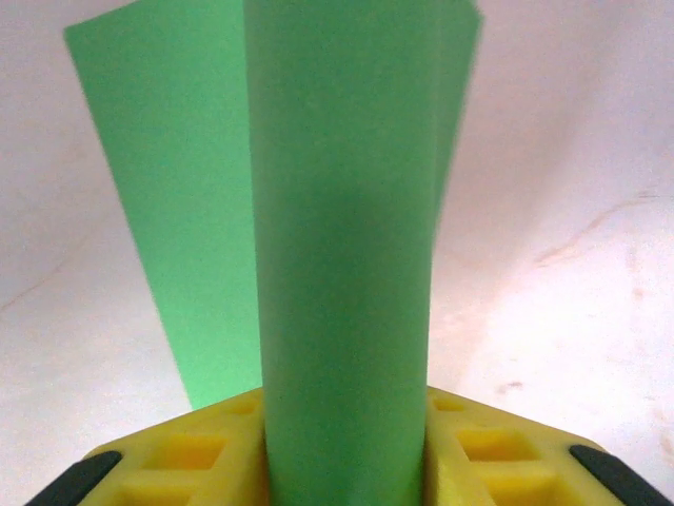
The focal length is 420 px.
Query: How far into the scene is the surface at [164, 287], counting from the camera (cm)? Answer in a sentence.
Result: In camera coordinates, the surface at [164, 287] has a depth of 11.4 cm.
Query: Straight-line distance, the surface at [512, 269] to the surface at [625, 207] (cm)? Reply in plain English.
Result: Straight-line distance, the surface at [512, 269] to the surface at [625, 207]: 4.5 cm.
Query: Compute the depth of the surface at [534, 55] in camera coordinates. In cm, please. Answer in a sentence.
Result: The distance between the lens and the surface at [534, 55] is 12.4 cm.
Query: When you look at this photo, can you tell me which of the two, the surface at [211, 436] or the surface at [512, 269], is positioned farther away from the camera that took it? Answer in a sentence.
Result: In this photo, of the surface at [211, 436] and the surface at [512, 269], the more distant one is the surface at [512, 269].
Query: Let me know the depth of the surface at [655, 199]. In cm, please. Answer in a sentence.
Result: Judging by eye, the surface at [655, 199] is 14.2 cm from the camera.
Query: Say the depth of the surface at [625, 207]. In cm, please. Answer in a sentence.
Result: The surface at [625, 207] has a depth from the camera of 14.1 cm.
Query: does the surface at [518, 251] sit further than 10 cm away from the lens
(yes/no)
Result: yes
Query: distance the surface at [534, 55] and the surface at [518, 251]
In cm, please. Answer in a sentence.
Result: The 3D distance between the surface at [534, 55] and the surface at [518, 251] comes to 6.1 cm.
